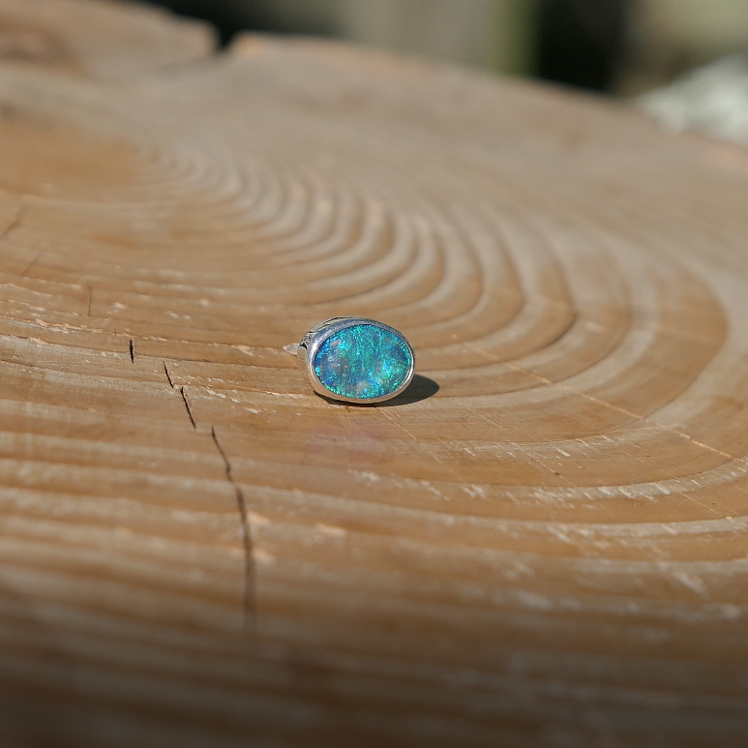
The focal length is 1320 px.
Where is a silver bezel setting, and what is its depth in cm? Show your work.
Position in the image: (326, 333)
Edge pixels: (299, 344), (414, 372)
Span in the image = √((414 - 299)² + (372 - 344)²) = 118 px
Actual span ≈ 1.5 cm
Depth = focal length × actual span / span in the image = 1320 × 1.5 / 118 = 16.8 cm
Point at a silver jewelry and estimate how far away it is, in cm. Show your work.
Position in the image: (356, 360)
Edge pixels: (285, 348), (414, 369)
Span in the image = √((414 - 285)² + (369 - 348)²) = 131 px
Actual span ≈ 1.7 cm
Depth = focal length × actual span / span in the image = 1320 × 1.7 / 131 = 17.1 cm
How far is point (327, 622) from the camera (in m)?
0.128
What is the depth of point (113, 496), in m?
0.136
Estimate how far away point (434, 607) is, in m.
0.132
